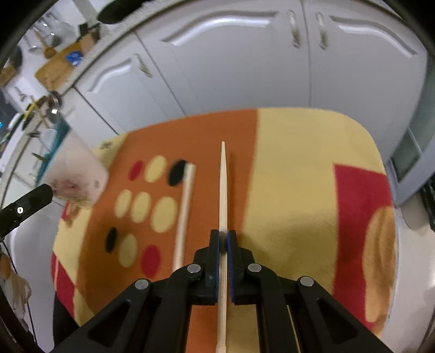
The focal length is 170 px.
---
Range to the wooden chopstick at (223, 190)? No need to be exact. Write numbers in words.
one hundred fifty-one millimetres
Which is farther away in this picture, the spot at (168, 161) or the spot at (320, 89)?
the spot at (320, 89)
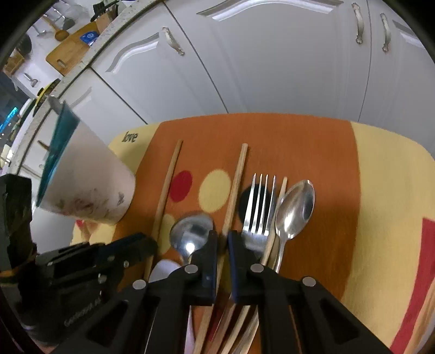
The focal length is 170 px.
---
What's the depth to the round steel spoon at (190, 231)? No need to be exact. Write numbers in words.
one hundred forty-seven millimetres
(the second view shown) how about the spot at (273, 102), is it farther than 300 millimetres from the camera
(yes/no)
yes
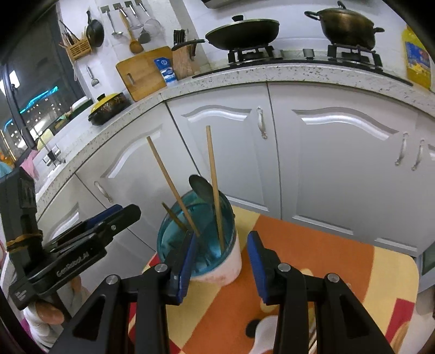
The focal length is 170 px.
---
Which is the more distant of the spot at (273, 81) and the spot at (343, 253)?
the spot at (273, 81)
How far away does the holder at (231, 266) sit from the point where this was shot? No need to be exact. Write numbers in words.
two hundred twenty millimetres
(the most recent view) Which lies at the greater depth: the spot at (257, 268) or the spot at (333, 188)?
the spot at (333, 188)
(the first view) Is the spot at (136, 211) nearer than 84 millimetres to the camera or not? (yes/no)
no
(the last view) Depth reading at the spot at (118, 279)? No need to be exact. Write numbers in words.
sixty-four millimetres
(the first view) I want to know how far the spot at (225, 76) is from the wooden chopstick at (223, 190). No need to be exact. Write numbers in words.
four hundred twenty-six millimetres
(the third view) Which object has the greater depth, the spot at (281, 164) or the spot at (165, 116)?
the spot at (165, 116)
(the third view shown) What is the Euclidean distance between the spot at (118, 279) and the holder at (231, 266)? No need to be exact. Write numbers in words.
one hundred eighty-one millimetres
